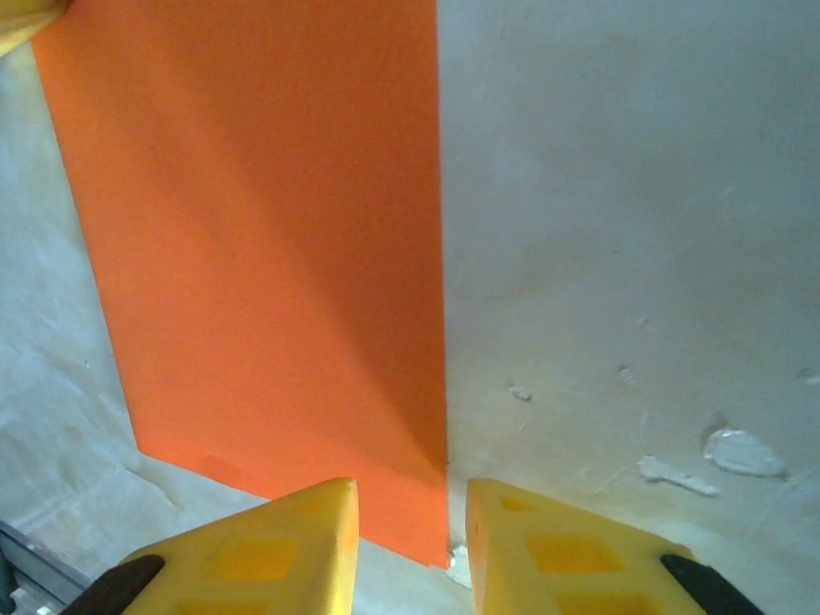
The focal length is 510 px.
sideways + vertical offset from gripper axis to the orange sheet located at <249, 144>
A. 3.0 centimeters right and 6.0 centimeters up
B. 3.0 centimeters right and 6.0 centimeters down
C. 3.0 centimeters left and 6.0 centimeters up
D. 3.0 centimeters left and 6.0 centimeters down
C. 3.0 centimeters left and 6.0 centimeters up
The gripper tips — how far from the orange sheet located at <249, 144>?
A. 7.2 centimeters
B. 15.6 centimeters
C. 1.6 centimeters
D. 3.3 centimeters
A. 7.2 centimeters
